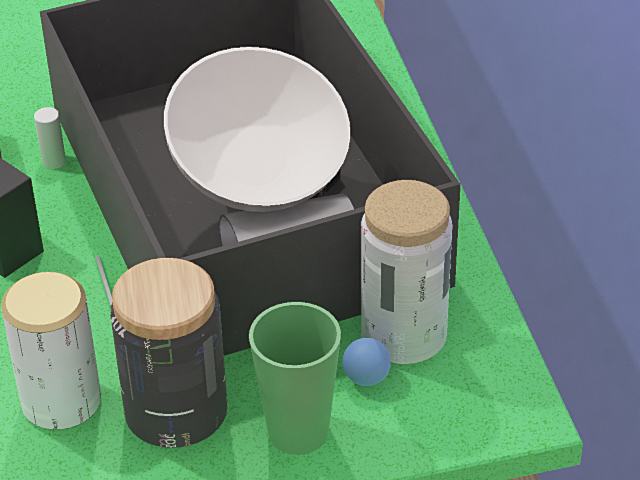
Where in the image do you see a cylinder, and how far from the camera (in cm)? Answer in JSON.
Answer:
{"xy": [50, 138], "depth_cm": 159.5}

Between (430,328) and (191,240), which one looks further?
(191,240)

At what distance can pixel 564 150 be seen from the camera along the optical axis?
2.101 m

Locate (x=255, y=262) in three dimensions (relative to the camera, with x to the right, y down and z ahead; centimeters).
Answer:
(-5.2, 1.8, 138.0)

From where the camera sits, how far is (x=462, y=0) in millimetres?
2435

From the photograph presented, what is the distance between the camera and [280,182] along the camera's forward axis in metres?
1.505

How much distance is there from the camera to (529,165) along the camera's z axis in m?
2.256

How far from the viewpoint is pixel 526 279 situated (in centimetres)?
236.5

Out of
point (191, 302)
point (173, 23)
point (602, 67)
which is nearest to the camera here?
point (191, 302)

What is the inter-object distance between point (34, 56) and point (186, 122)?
0.318 m

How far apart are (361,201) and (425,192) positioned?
0.220m

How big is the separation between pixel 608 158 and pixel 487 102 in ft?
1.546

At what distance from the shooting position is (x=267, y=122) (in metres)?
1.534

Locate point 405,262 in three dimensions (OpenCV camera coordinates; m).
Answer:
(0.068, 0.018, 1.340)

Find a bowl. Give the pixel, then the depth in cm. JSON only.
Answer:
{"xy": [256, 128], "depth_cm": 153.0}

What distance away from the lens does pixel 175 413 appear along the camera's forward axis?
132.9 cm

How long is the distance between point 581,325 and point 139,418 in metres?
0.942

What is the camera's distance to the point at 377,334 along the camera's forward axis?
1.408 m

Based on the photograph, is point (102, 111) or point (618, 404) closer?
point (102, 111)
